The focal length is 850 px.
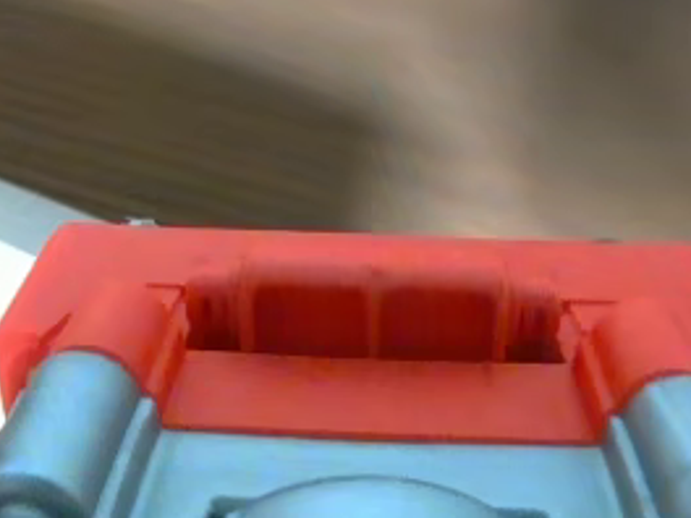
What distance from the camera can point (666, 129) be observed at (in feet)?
0.882

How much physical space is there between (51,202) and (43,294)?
0.222 m

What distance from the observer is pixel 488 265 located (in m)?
0.085

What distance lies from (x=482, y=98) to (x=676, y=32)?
0.066 metres

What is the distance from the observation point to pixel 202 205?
289mm

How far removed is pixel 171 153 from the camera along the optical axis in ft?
0.949

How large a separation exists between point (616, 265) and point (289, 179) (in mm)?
203

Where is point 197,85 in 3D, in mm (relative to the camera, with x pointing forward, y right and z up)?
(287, -50, 60)

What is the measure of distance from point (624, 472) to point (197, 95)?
242 millimetres

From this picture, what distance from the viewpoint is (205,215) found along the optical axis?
11.37 inches

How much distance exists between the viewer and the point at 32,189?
296 mm

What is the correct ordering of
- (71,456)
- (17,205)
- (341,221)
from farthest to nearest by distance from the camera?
1. (341,221)
2. (17,205)
3. (71,456)

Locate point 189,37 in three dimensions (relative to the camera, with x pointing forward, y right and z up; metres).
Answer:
(0.287, -0.053, 0.076)

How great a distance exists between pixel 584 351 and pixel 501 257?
1.5 centimetres

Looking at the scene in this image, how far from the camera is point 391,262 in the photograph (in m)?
0.086

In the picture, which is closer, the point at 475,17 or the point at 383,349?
the point at 383,349

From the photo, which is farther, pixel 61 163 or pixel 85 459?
pixel 61 163

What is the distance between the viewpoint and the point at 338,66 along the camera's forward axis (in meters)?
0.281

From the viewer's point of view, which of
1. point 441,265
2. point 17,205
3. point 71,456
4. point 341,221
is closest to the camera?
point 71,456

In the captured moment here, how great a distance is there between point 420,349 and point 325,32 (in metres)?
0.212

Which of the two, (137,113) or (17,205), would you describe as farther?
(137,113)

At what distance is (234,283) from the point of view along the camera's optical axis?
0.280 feet

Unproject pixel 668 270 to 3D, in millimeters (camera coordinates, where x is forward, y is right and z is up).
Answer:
(89, 34, -1)
